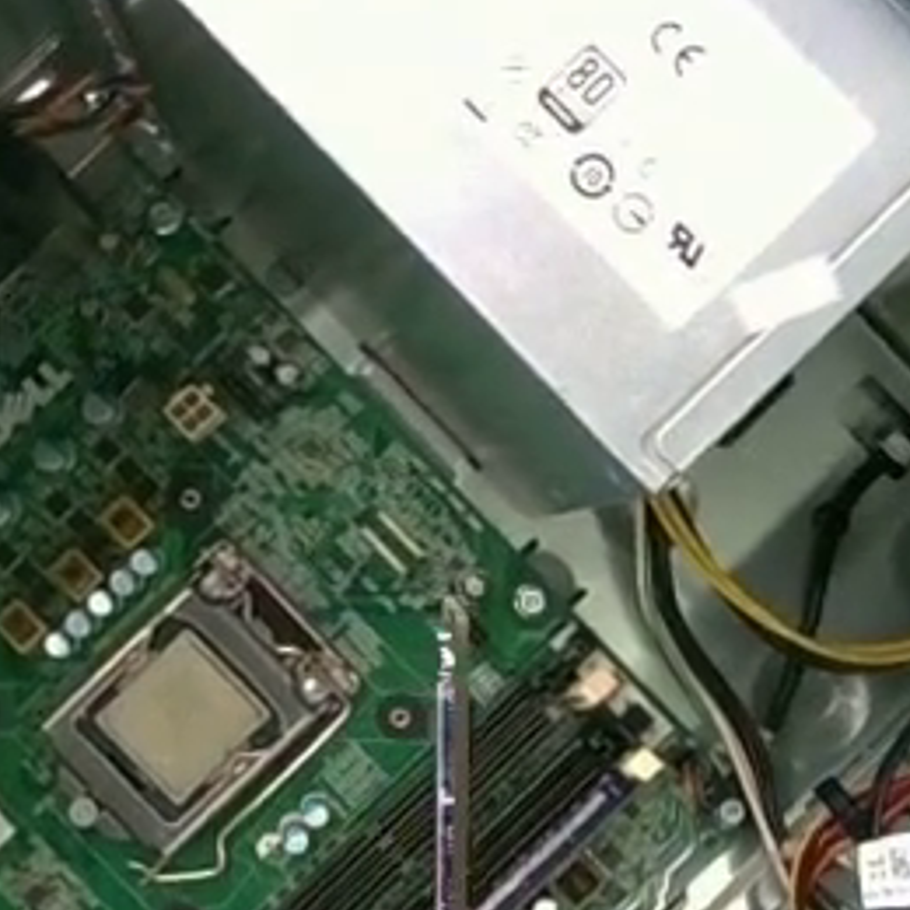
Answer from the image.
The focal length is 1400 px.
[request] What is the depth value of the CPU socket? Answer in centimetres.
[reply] approximately 33.8 cm
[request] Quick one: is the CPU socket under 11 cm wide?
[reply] yes
